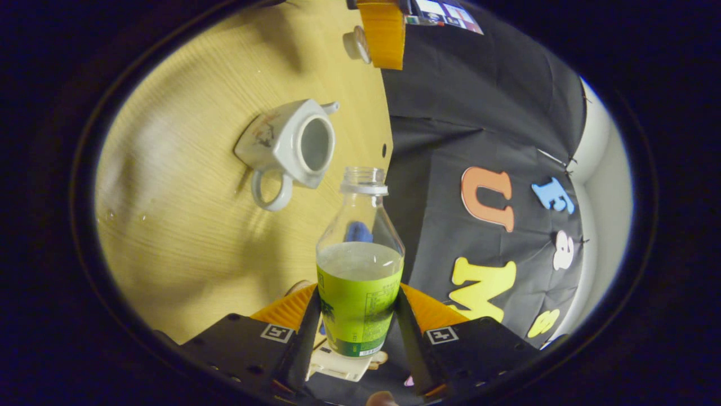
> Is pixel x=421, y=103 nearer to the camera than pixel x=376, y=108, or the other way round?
Pixel x=376, y=108, by the look of it.
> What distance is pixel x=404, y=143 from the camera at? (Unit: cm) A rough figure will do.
86 cm.
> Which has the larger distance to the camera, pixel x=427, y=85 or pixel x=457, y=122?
That would be pixel x=457, y=122.
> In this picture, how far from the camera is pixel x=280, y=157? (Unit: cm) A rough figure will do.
Depth: 11 cm.
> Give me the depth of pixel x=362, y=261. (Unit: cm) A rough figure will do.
About 10 cm.
